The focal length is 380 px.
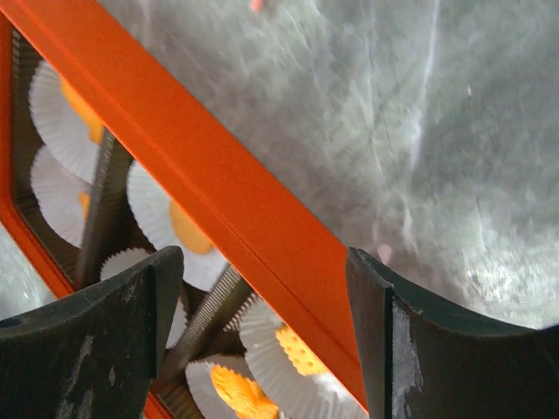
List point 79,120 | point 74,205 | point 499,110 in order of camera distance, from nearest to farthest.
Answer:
point 499,110, point 79,120, point 74,205

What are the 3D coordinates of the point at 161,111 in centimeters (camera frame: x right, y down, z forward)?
(-6.2, -5.2, 19.8)

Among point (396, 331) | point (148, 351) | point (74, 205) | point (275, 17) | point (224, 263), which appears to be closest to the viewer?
point (396, 331)

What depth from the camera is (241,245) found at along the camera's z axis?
0.168 meters

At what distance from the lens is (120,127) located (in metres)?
0.182

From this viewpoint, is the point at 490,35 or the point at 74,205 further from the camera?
the point at 74,205

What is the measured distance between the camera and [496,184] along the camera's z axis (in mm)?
146

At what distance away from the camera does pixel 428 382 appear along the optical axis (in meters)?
0.068

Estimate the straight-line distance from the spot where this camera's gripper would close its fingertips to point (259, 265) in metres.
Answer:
0.018

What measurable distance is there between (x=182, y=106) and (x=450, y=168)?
0.141 meters

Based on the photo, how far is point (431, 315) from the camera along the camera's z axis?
7.8 centimetres

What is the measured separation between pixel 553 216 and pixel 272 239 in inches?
4.38

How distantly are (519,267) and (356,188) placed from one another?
7.5 cm

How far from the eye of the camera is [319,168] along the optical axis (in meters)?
0.190

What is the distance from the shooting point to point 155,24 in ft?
0.731

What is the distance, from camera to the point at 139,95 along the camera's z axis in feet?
0.648

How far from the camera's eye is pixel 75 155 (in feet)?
0.968

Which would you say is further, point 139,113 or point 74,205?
point 74,205

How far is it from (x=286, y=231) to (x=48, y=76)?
0.690 ft

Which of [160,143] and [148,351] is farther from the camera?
[160,143]

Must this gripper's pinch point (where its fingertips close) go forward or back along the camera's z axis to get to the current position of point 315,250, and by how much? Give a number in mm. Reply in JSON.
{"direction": "forward", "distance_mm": 35}

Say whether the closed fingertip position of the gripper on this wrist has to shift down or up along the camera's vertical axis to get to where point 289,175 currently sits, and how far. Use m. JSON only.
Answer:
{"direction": "up", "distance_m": 0.036}

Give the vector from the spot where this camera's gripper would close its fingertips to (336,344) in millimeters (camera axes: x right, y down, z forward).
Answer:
(30, 38, 8)

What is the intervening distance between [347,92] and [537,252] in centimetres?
10.0

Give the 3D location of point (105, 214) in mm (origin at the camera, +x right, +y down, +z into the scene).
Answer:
(-119, 3, 256)

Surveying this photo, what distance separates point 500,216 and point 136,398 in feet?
0.469

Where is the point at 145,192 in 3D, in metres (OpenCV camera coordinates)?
(-0.088, -0.011, 0.247)
